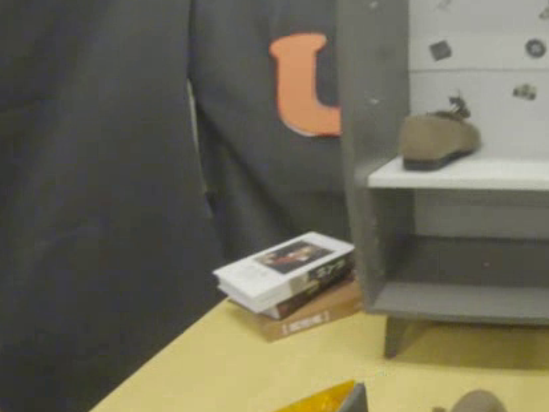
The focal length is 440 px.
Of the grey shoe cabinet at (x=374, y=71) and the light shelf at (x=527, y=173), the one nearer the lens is the light shelf.
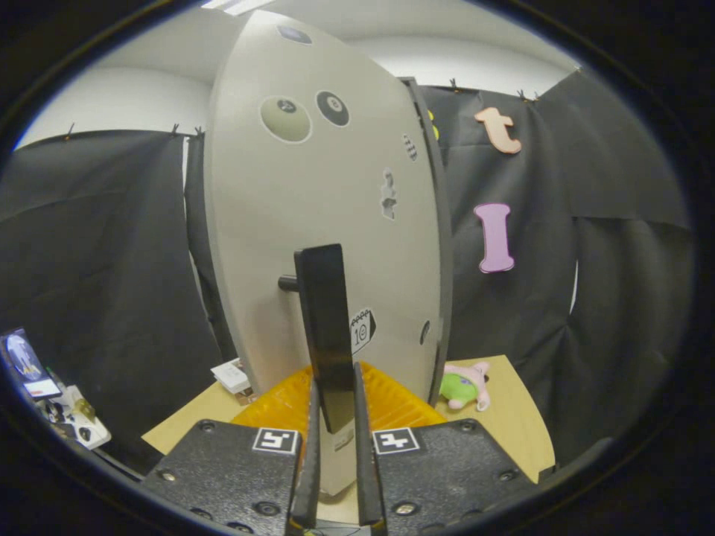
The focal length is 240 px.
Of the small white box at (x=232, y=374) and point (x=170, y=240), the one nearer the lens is the small white box at (x=232, y=374).
